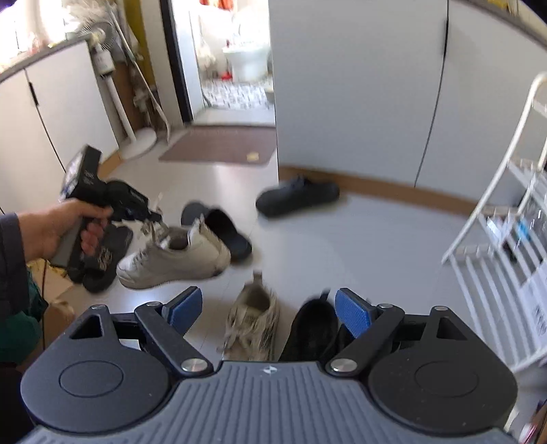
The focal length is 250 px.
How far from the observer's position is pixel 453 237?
2.466ft

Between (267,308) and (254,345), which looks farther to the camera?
(267,308)

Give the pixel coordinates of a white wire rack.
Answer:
(506,246)

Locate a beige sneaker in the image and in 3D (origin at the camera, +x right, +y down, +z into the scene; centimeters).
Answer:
(255, 321), at (-3.8, 18.3, 50.4)

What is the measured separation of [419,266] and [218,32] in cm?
283.8

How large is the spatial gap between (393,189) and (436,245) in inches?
9.97

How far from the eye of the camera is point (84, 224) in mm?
308

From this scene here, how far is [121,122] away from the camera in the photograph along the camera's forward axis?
1.234 m

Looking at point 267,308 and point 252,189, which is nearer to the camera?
point 267,308

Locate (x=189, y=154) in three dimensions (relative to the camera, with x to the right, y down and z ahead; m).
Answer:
(-0.427, -0.404, 1.202)

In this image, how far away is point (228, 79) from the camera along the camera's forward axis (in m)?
2.421

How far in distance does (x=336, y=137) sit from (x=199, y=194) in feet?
1.841

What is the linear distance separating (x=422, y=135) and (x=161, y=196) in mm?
998

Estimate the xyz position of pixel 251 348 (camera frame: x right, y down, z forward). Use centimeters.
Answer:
(-4.4, 23.1, 47.1)

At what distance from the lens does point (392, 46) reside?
49.0 centimetres

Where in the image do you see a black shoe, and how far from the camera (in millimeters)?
[313, 328], 514 millimeters

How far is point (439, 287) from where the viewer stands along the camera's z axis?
63.0 centimetres

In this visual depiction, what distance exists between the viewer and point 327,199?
861 millimetres

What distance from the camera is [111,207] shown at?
35.2 centimetres

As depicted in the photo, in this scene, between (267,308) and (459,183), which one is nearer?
(267,308)
